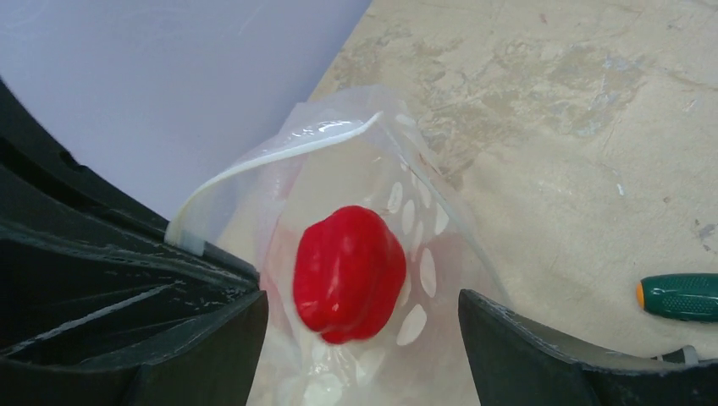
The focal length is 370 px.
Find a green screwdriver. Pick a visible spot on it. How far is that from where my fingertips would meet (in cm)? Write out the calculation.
Where the fingertips would meet: at (359, 298), depth ≈ 14.6 cm
Green screwdriver: at (676, 296), depth ≈ 19.9 cm
Ahead = object depth - fingertip depth = 19.9 - 14.6 = 5.3 cm
Right of the fingertips ≈ 17.3 cm
Down from the fingertips ≈ 1.3 cm
Straight-line distance = √(ahead² + right² + down²) = √(5.3² + 17.3² + 1.3²) = 18.1 cm
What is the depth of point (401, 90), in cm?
43.4
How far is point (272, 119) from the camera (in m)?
0.551
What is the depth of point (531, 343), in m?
0.083
